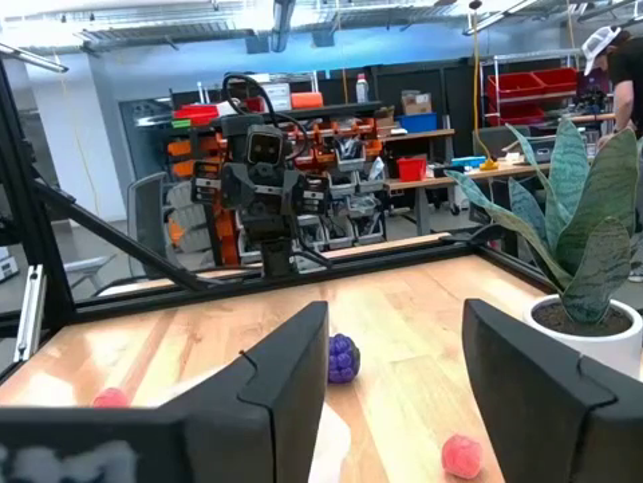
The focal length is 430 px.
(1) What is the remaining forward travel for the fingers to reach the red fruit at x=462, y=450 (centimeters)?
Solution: 14.4 centimeters
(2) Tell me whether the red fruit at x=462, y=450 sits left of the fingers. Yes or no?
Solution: no
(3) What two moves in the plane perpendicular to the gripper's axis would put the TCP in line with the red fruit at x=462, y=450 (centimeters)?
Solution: right 6.9 centimeters, then down 19.4 centimeters
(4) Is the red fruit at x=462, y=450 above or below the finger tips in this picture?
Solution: below
